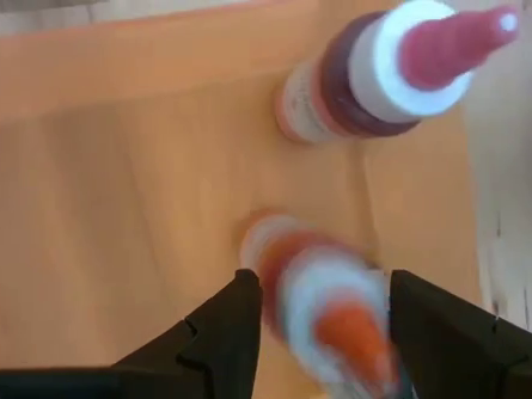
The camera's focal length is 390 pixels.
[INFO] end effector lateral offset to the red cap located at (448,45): 22 millimeters right.
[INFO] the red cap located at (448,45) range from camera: 78 millimeters.
